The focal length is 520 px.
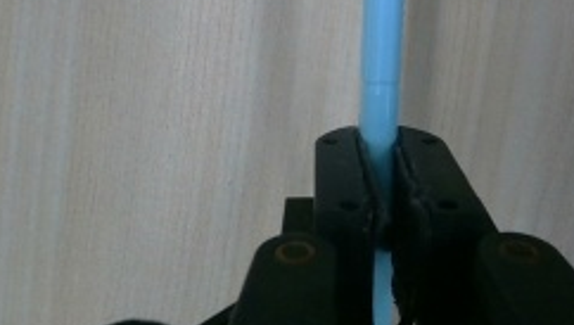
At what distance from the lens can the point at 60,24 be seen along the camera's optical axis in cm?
15.2

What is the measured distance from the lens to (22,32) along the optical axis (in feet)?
0.51

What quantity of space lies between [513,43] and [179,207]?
0.11 meters

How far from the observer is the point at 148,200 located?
0.520ft

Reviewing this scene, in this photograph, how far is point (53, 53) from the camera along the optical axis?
154 mm

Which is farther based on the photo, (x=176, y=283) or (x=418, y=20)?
(x=176, y=283)

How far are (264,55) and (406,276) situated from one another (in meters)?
0.09

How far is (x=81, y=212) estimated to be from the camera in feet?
0.53

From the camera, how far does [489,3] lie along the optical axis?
0.451 feet

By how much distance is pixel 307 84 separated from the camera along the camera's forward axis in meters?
0.15

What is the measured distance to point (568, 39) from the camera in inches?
5.39

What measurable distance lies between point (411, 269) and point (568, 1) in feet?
0.34

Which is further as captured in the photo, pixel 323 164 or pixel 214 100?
pixel 214 100

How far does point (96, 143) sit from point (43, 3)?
43mm

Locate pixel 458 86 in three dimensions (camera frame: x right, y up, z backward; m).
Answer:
(0.049, 0.022, -0.142)

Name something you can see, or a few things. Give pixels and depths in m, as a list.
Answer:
- blue stick (383, 27): 0.087 m

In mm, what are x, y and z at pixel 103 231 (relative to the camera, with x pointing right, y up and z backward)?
(-55, -20, -162)

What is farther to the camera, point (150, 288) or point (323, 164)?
point (150, 288)
